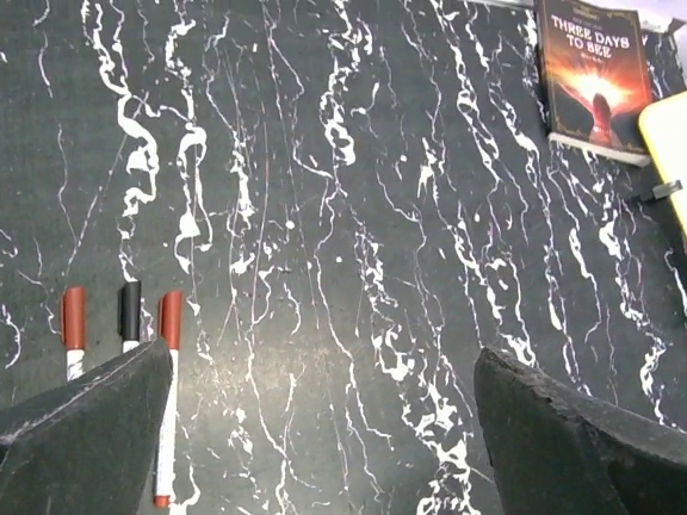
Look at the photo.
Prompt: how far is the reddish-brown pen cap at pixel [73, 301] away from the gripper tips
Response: 24.5 centimetres

